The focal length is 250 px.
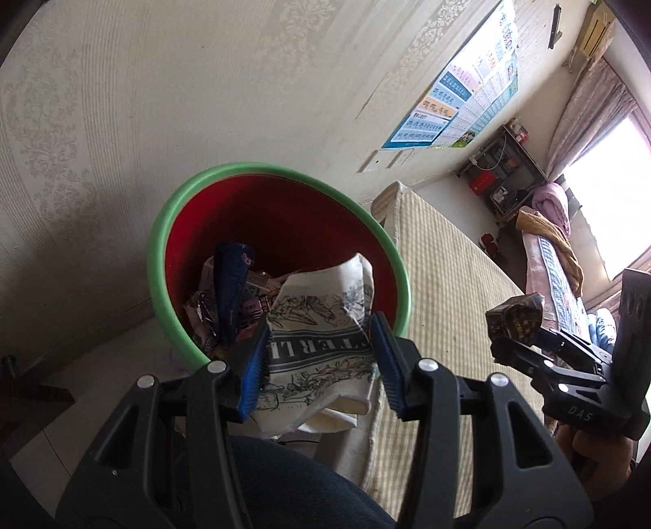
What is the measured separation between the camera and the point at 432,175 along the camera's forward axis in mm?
1456

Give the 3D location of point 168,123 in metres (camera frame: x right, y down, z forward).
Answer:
(-0.165, -0.139, 0.201)

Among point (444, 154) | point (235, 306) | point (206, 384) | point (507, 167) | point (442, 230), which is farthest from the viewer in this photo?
point (507, 167)

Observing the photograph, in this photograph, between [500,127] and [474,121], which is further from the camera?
[500,127]

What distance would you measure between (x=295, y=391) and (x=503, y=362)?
0.479 feet

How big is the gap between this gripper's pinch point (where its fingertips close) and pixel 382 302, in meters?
0.148

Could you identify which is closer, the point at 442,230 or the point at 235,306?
the point at 235,306

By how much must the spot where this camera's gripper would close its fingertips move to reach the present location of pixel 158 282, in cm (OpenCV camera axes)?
(-11.2, -1.6, 1.2)

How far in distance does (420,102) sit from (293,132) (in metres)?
0.378

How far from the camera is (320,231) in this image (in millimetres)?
329

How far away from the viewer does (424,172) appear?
4.017 ft

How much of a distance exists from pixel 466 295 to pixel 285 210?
31.3 cm

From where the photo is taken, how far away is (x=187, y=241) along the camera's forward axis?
23.8cm

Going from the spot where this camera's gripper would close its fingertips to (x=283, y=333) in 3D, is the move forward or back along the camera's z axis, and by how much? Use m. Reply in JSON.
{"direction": "back", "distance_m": 0.024}

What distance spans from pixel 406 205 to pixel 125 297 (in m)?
0.566

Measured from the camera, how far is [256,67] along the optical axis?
0.212 metres

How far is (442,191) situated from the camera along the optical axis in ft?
5.564

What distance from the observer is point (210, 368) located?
0.239 ft

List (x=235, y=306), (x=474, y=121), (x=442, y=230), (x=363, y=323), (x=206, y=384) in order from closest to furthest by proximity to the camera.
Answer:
(x=206, y=384) < (x=363, y=323) < (x=235, y=306) < (x=442, y=230) < (x=474, y=121)

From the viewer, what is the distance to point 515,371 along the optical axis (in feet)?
1.098

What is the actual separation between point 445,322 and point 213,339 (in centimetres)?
30.6

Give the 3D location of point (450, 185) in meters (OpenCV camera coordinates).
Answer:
(1.064, -0.582, 1.858)

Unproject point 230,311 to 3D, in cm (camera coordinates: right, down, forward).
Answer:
(-10.7, 6.5, 26.7)

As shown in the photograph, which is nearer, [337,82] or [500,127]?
[337,82]

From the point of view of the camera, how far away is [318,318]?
4.22 inches

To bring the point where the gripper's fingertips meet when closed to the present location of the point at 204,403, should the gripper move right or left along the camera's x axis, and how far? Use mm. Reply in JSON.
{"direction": "left", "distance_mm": 34}

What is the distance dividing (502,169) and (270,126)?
2.621 meters
